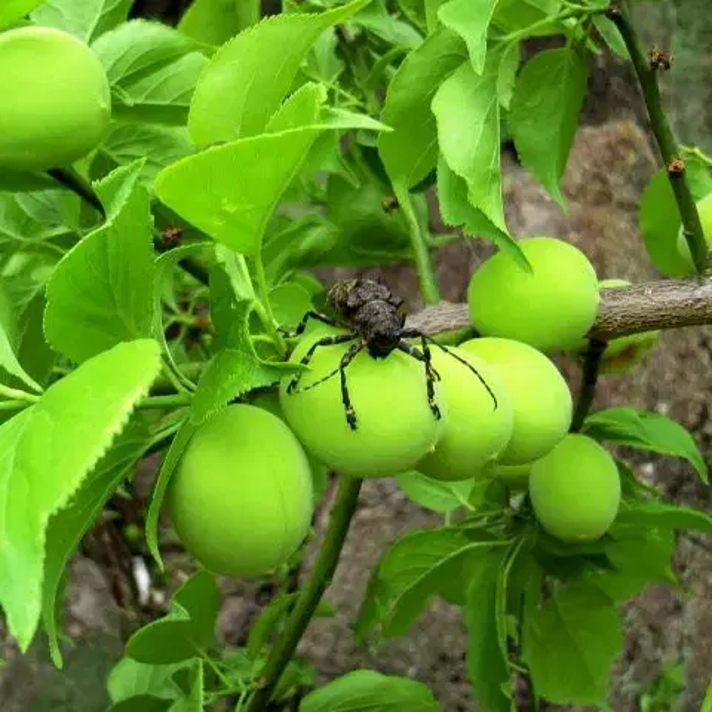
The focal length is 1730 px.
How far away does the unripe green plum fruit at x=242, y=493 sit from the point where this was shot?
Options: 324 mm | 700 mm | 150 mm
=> 324 mm
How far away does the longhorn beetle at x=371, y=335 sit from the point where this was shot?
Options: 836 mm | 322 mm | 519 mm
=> 322 mm
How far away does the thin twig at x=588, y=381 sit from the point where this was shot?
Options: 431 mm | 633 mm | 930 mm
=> 431 mm
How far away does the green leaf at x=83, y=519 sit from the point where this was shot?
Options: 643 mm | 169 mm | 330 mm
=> 330 mm
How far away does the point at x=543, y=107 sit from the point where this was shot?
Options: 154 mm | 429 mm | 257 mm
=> 429 mm
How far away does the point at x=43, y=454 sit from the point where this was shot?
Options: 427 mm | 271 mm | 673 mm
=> 271 mm
